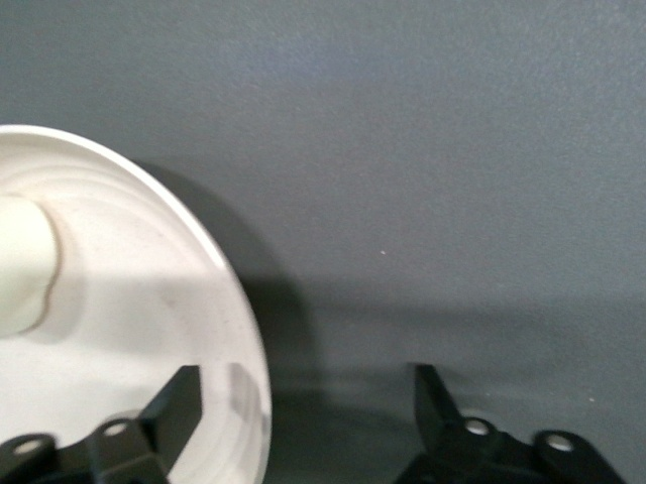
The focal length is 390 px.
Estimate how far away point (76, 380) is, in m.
0.187
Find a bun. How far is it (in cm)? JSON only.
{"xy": [20, 277], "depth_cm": 18.4}
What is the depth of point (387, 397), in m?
0.161
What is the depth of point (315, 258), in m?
0.159
